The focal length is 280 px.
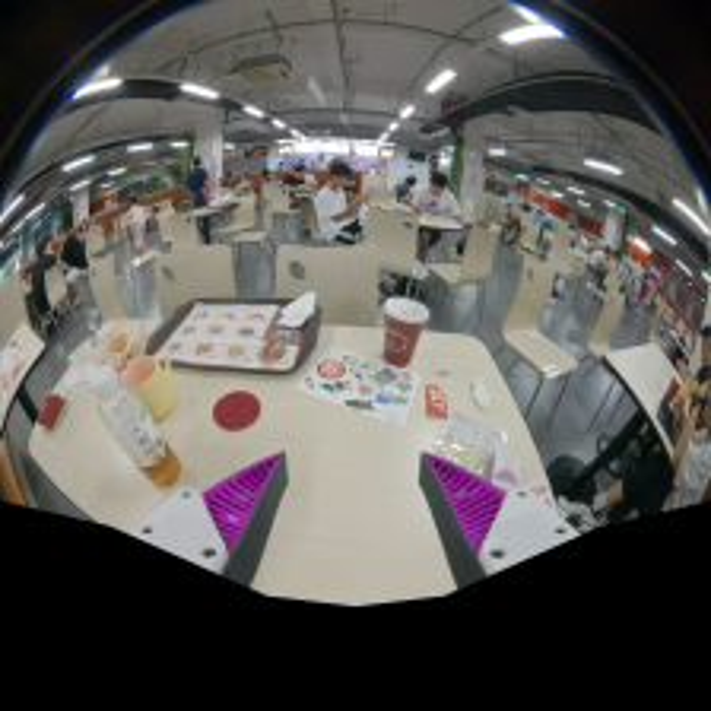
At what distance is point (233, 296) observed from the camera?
2.969 feet

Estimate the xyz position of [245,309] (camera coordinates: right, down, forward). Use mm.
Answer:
(-301, -124, 712)

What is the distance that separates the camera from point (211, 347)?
0.57 metres

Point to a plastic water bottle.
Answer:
(131,430)

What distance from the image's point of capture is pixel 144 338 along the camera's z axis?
54.6 cm

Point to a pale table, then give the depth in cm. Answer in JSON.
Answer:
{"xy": [334, 477], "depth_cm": 37.5}

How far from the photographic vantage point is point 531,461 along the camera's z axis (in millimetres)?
394

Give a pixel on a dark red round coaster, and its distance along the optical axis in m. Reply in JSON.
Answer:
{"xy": [239, 411], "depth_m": 0.452}

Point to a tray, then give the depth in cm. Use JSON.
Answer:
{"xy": [233, 334], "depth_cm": 61.4}

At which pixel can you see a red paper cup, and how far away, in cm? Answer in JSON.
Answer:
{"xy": [404, 331], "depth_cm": 52.6}

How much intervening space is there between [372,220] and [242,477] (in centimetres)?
189.6

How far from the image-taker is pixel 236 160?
5718 millimetres

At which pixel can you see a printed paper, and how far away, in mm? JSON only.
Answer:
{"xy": [360, 382], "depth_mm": 541}

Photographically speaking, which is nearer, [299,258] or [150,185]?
[299,258]

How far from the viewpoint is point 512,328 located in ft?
4.44

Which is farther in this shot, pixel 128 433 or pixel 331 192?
pixel 331 192

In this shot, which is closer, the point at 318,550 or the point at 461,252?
the point at 318,550

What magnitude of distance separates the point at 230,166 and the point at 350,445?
8.27 metres

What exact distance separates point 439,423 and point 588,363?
2746 mm

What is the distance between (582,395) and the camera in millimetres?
1702

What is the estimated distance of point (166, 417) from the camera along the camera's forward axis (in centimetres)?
41.5

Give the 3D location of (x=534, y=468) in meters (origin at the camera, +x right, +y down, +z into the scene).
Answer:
(0.316, 0.200, 0.382)

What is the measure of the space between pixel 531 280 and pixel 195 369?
1504 millimetres
